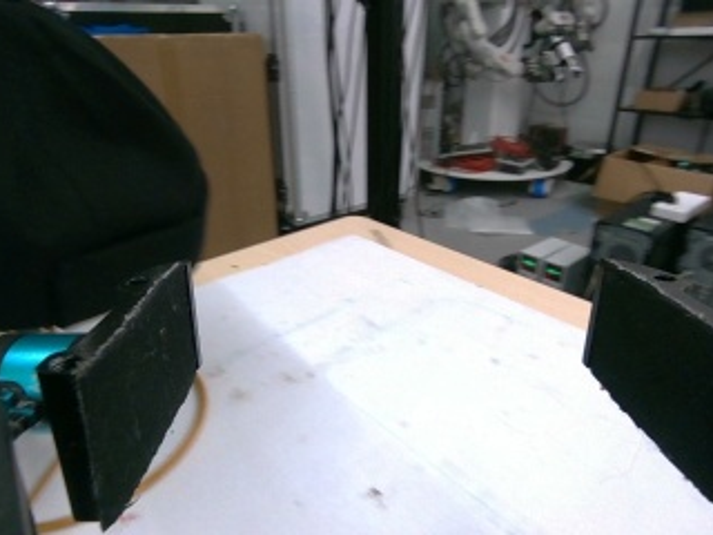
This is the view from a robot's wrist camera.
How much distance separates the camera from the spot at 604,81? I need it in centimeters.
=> 297 cm
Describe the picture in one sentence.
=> Two black gripper fingers frame a stained white tabletop with a wooden edge, in a cluttered workshop with boxes, shelves and robotic equipment behind it.
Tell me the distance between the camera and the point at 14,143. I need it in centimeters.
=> 19 cm
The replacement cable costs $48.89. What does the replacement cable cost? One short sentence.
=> The replacement cable costs $48.89.
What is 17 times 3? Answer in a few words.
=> It is 51.
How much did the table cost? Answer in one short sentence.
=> I can't tell the table's cost from the photo.
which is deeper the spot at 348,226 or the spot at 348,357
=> the spot at 348,226
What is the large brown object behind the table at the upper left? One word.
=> Box
